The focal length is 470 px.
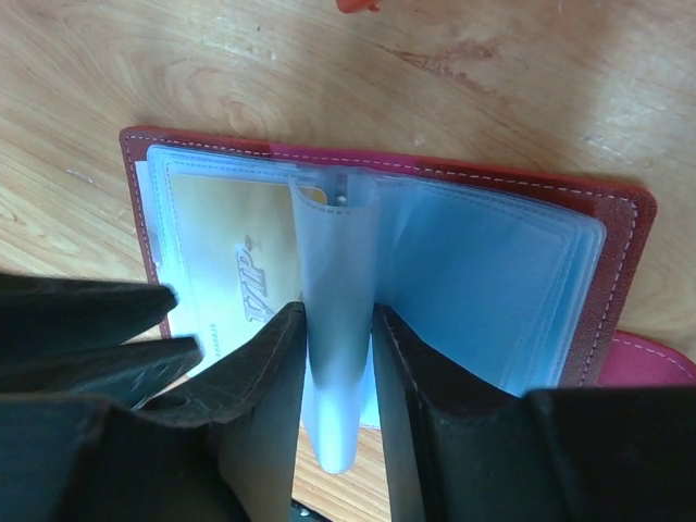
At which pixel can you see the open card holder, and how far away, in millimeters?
[626,218], 114 millimeters

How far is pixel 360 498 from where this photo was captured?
0.667ft

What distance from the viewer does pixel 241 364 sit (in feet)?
0.303

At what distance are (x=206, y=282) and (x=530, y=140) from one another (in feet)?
0.369

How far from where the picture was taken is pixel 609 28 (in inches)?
3.93

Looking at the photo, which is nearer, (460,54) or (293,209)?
(460,54)

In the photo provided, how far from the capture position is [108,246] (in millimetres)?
188

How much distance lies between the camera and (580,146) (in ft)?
0.367

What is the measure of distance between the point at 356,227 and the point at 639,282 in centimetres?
7.5

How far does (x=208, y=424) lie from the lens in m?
0.049

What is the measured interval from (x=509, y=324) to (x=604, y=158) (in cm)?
4.8

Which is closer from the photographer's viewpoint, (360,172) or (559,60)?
(559,60)

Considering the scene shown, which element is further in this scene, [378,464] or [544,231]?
[378,464]

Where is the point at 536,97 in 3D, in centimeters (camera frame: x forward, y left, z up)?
(11.1, -4.5, 3.9)

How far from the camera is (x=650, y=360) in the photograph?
12.8cm

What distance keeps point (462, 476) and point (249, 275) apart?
0.366 ft

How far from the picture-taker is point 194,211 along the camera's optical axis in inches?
5.99

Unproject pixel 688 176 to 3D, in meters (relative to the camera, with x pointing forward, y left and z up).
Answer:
(0.107, -0.078, 0.019)
